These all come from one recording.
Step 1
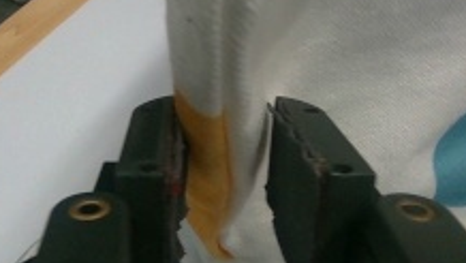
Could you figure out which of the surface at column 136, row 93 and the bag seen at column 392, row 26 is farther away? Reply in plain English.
Between the surface at column 136, row 93 and the bag seen at column 392, row 26, the more distant from the lens is the surface at column 136, row 93.
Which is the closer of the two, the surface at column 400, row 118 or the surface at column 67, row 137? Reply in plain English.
Checking the surface at column 400, row 118 against the surface at column 67, row 137, the one with less depth is the surface at column 400, row 118.
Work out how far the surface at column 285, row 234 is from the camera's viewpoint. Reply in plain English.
The camera is separated from the surface at column 285, row 234 by 9.7 cm.
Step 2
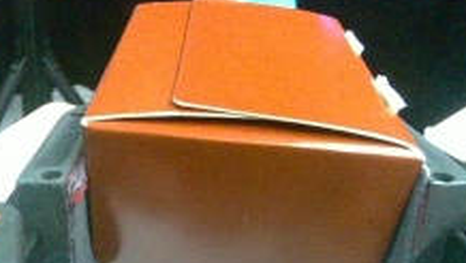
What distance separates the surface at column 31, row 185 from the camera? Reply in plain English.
Measured from the camera, the surface at column 31, row 185 is 6.9 cm away.
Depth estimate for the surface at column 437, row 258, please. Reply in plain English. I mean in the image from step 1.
The camera's distance to the surface at column 437, row 258 comes out to 6.6 cm.
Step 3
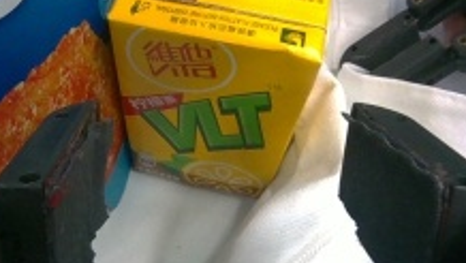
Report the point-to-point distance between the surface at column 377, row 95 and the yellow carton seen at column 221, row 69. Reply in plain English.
The 3D distance between the surface at column 377, row 95 and the yellow carton seen at column 221, row 69 comes to 8.2 cm.
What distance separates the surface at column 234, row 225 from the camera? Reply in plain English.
The distance from the camera to the surface at column 234, row 225 is 21.2 cm.
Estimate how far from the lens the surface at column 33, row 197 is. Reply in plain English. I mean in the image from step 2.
From the lens, the surface at column 33, row 197 is about 7.0 cm away.
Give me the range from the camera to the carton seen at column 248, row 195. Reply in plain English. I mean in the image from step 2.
The camera sees the carton seen at column 248, row 195 at a depth of 7.8 cm.
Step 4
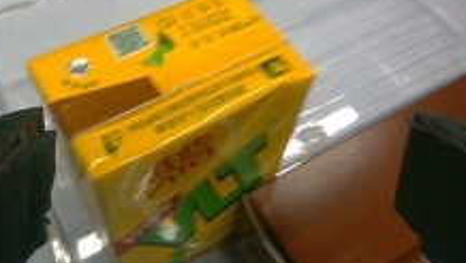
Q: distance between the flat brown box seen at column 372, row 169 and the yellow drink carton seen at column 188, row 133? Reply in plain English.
Measured point to point, the flat brown box seen at column 372, row 169 and the yellow drink carton seen at column 188, row 133 are 8.4 cm apart.
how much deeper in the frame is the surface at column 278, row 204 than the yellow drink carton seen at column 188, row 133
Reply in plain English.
How much farther the surface at column 278, row 204 is than the yellow drink carton seen at column 188, row 133 from the camera: 4.8 cm.
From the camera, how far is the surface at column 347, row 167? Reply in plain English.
In camera coordinates, the surface at column 347, row 167 has a depth of 16.7 cm.
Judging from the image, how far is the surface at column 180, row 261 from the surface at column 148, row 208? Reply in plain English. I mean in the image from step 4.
The distance from the surface at column 180, row 261 to the surface at column 148, row 208 is 6.4 cm.
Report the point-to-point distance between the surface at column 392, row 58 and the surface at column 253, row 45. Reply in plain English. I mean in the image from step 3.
Measured point to point, the surface at column 392, row 58 and the surface at column 253, row 45 are 10.6 cm apart.
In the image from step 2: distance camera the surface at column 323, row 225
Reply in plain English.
In camera coordinates, the surface at column 323, row 225 has a depth of 8.2 cm.
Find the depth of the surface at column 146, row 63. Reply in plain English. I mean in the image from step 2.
From where the picture was taken, the surface at column 146, row 63 is about 9.1 cm away.
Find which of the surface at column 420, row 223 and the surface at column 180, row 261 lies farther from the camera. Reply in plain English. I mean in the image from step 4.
Of the pair the surface at column 420, row 223 and the surface at column 180, row 261, the one farther out is the surface at column 180, row 261.
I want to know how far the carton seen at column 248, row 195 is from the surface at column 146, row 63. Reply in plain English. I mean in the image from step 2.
Measured in 3D, the distance from the carton seen at column 248, row 195 to the surface at column 146, row 63 is 3.4 cm.
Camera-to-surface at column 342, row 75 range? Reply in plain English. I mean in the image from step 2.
The surface at column 342, row 75 is at a depth of 9.5 cm.
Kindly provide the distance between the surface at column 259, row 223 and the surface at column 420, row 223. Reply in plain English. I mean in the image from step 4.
The surface at column 420, row 223 lies at a distance from the surface at column 259, row 223 of about 6.5 cm.
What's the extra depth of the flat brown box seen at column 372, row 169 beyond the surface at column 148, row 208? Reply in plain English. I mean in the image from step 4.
Relative to the surface at column 148, row 208, the flat brown box seen at column 372, row 169 is further back by 3.8 cm.
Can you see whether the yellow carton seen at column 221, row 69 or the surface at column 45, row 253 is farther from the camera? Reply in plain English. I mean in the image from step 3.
As for the yellow carton seen at column 221, row 69 and the surface at column 45, row 253, the farther away is the yellow carton seen at column 221, row 69.
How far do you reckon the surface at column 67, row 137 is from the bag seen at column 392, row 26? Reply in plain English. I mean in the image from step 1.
Taking depth into account, the surface at column 67, row 137 and the bag seen at column 392, row 26 are 26.1 cm apart.
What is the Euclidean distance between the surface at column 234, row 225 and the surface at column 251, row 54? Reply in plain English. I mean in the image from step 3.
The straight-line distance between the surface at column 234, row 225 and the surface at column 251, row 54 is 10.2 cm.
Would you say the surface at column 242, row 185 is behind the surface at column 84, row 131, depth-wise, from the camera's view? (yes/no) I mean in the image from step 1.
no
